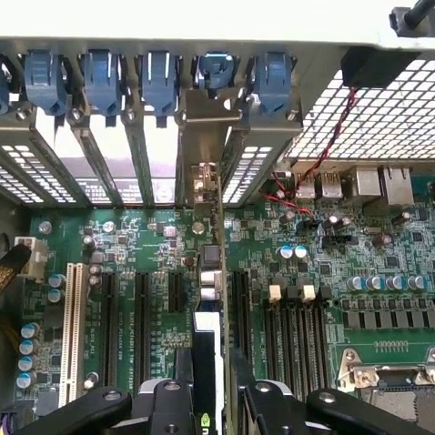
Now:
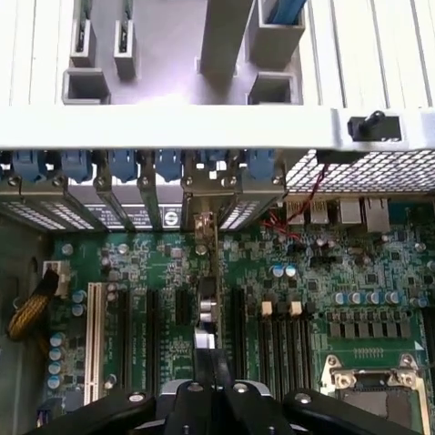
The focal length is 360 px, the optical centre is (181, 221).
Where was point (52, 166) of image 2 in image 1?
[16, 97]
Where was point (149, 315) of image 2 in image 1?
[138, 302]
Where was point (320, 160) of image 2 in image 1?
[349, 82]
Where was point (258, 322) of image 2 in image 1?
[264, 311]
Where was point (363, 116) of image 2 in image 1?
[408, 6]
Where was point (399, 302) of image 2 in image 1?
[425, 288]
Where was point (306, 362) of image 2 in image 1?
[320, 357]
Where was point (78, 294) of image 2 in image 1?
[56, 277]
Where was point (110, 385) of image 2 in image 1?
[91, 384]
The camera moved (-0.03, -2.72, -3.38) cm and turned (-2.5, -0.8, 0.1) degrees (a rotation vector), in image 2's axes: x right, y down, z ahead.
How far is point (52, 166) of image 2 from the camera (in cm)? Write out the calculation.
Same point in image 1: (16, 97)
Lens distortion: small
With the camera's turn undone = (16, 97) rotated by (2.5, 0.8, -0.1) degrees = (19, 80)
Shift in y = 80 - 166 = -86 px
Pixels from centre = 80 - 221 = -141 px
Depth = (focal length * move down - pixels from centre * move ahead) / shift = (360 * (-2.72) - (-141) * (-3.38)) / (-86) = (-979.2 - 476.58) / (-86) = -1455.78 / (-86) = 16.9 cm
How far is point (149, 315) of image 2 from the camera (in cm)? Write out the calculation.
Same point in image 1: (138, 302)
Lens distortion: small
With the camera's turn undone = (138, 302) rotated by (2.5, 0.8, -0.1) degrees = (144, 286)
Shift in y = 286 - 315 = -29 px
Pixels from centre = 286 - 221 = 65 px
Depth = (focal length * move down - pixels from centre * move ahead) / shift = (360 * (-2.72) - 65 * (-3.38)) / (-29) = (-979.2 - (-219.7)) / (-29) = -759.5 / (-29) = 26.2 cm
